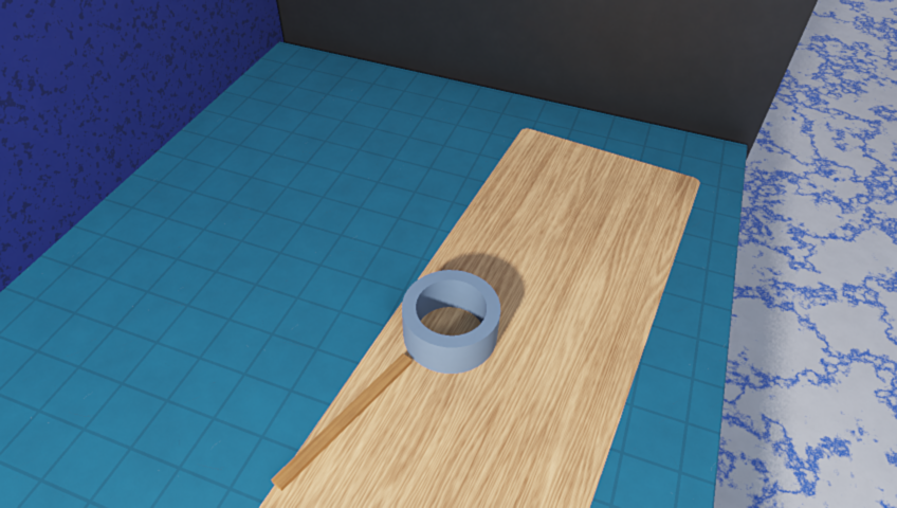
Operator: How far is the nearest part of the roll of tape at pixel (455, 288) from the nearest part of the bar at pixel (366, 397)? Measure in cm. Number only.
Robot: 0.5
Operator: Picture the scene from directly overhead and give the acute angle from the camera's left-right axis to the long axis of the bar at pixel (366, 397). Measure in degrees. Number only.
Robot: 51
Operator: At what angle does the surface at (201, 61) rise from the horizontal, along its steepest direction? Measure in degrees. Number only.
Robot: 90
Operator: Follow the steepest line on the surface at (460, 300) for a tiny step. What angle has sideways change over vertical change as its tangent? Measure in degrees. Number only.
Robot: 0
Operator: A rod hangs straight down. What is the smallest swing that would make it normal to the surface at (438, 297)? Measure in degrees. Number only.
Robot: 90
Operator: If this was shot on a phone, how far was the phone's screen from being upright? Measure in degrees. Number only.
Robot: 47
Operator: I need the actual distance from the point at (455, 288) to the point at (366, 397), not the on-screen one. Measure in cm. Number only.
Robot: 15.6
